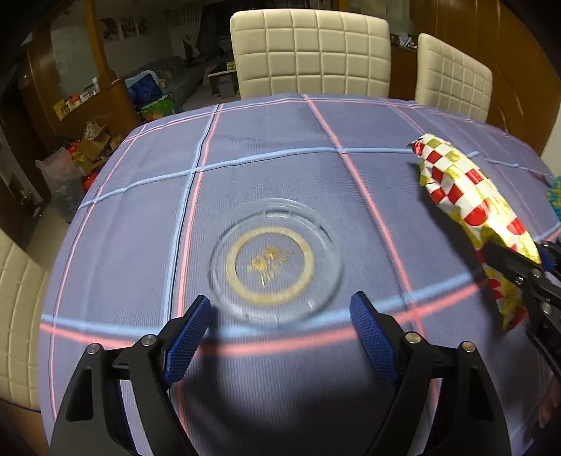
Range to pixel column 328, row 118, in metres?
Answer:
0.257
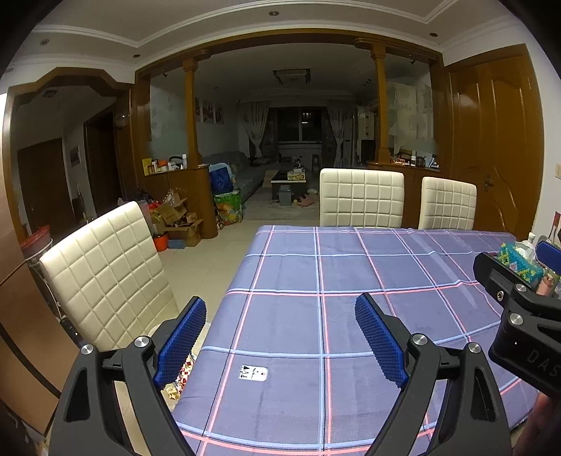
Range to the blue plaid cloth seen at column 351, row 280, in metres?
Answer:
0.501
